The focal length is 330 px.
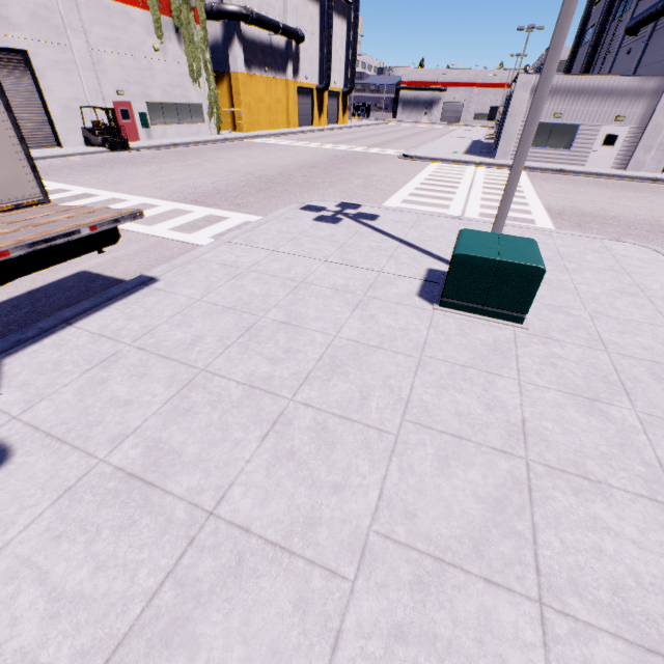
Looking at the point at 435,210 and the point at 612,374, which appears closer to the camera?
the point at 612,374

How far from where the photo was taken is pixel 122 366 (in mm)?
4188

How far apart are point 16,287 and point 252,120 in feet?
120

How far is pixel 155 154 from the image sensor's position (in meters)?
21.1

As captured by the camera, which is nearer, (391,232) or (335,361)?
(335,361)

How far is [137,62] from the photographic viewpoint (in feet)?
74.1

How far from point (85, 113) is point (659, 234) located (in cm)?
2946

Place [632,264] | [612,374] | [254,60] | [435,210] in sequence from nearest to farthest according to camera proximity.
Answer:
[612,374], [632,264], [435,210], [254,60]

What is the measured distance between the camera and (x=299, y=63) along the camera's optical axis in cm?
4097

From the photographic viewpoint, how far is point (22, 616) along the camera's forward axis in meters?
2.17

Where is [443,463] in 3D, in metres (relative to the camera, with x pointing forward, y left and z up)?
(3.22, -1.08, -1.27)

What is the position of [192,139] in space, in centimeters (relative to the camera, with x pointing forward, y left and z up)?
(2667, 1121, 1546)

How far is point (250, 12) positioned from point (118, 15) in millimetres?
13443

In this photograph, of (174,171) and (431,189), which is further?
(174,171)

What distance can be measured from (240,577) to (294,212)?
967cm

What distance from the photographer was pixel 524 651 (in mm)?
2117

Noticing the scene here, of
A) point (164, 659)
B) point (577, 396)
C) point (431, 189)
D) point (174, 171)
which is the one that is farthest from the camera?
point (174, 171)

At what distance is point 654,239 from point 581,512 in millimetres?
11871

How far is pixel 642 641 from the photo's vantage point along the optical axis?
2180 millimetres

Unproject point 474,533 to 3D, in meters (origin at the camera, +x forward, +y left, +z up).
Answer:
(2.69, -1.16, -1.64)

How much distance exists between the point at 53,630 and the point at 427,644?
2.39 meters

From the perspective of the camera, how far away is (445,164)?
74.4ft

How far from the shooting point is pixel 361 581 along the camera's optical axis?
2391 millimetres
